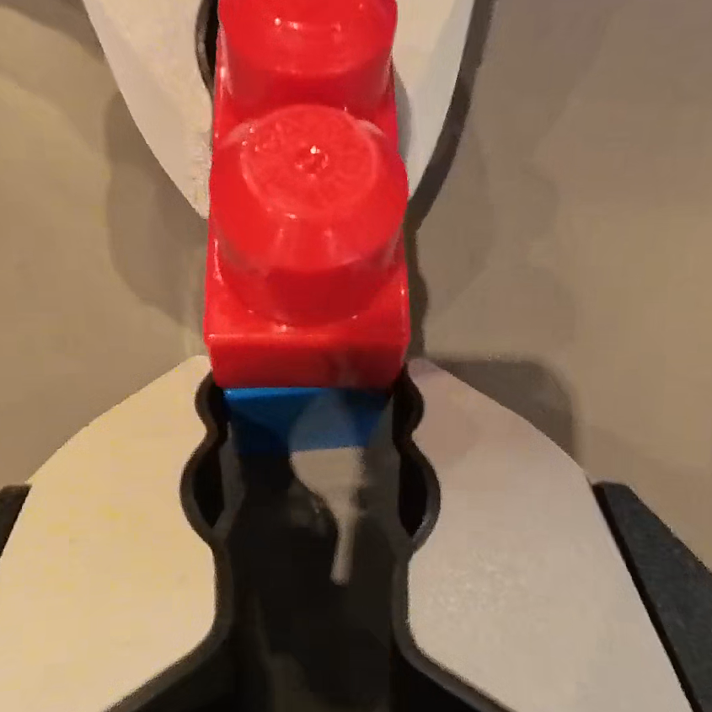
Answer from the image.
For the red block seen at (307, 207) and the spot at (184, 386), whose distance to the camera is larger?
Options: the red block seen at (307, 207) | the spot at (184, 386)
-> the spot at (184, 386)
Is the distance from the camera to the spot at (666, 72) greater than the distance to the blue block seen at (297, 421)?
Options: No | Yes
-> Yes
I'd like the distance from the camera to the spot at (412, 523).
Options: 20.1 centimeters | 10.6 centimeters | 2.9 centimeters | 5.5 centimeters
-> 10.6 centimeters
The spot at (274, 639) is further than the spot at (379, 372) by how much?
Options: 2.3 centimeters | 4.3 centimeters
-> 2.3 centimeters
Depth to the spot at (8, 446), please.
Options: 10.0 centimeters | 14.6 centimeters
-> 14.6 centimeters
